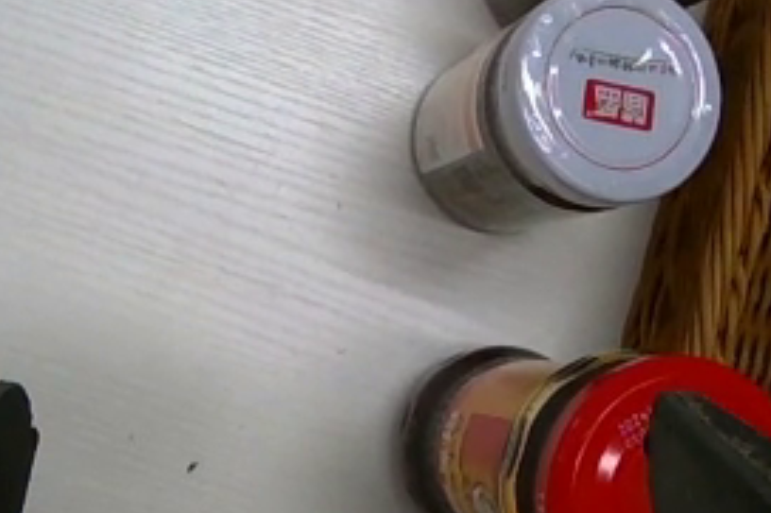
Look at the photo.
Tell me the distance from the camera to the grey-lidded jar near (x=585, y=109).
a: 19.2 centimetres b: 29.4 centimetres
b

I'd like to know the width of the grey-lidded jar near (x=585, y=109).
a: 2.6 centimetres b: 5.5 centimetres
b

